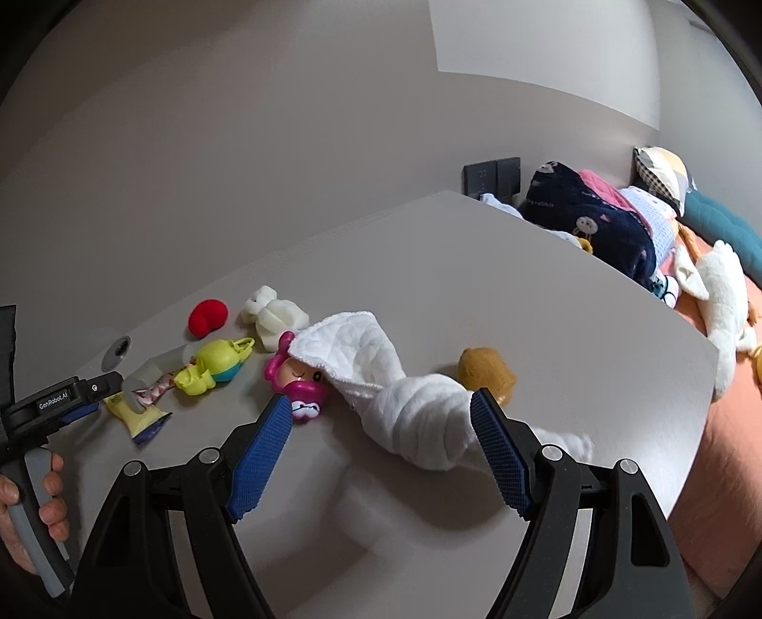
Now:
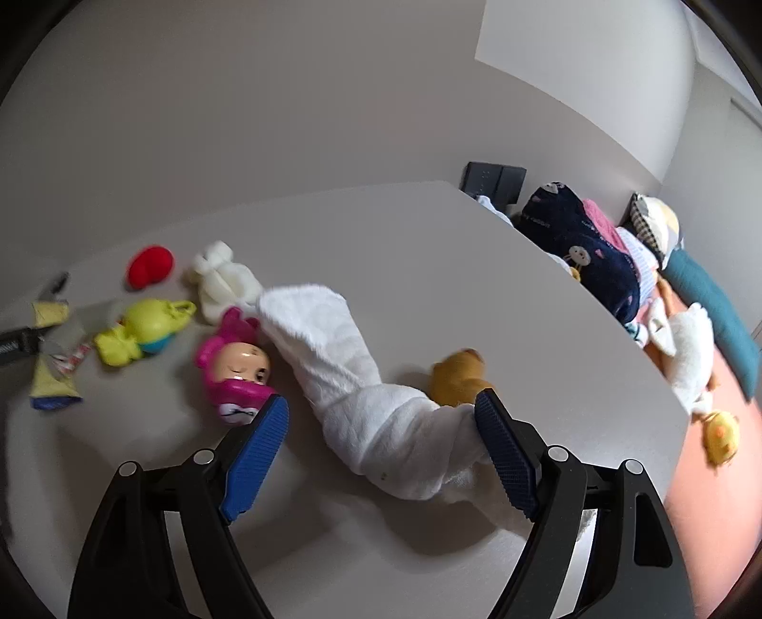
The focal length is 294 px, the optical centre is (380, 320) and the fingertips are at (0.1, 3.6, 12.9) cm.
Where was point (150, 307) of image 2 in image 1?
[217, 345]
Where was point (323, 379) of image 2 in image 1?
[354, 383]
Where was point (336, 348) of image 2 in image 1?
[363, 356]
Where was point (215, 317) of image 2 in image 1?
[272, 345]
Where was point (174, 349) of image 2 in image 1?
[243, 375]
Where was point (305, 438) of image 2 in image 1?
[351, 429]
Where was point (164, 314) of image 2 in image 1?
[230, 349]
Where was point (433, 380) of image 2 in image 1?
[458, 366]
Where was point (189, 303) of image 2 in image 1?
[249, 338]
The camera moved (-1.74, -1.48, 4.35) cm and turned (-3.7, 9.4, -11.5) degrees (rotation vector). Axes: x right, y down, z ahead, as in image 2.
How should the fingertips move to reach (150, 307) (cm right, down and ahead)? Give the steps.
In image 1: (217, 345)
Lens distortion: too large to triangulate
Depth by eye ≈ 15.3 cm
Right of the camera ≈ -15.6 cm
Down from the camera ≈ -0.9 cm
Offset = (right, down, depth) - fingertips = (-15.6, -0.9, 15.3) - (0.1, 3.6, 12.9) = (-15.7, -4.5, 2.4) cm
Is that point where the fingertips would close? no
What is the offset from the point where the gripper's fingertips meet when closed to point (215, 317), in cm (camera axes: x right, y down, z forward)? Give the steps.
In image 1: (272, 345)
Lens distortion: significant, but it mostly cancels in the depth
With the camera's turn undone = (272, 345) rotated by (3.7, -9.4, 11.5) degrees = (212, 298)
Disparity in y = 298 - 317 = -19 px
Pixels from centre = 298 - 320 = -22 px
Depth = (focal length * move down - pixels from centre * move ahead) / disparity = (294 * (-1.48) - (-22) * 4.35) / (-19) = (-435.12 - (-95.7)) / (-19) = -339.42 / (-19) = 17.9 cm
Right of the camera ≈ -11.4 cm
Down from the camera ≈ -0.2 cm
Offset = (right, down, depth) - fingertips = (-11.4, -0.2, 17.9) - (0.1, 3.6, 12.9) = (-11.5, -3.8, 5.0) cm
Is that point where the fingertips would close? no
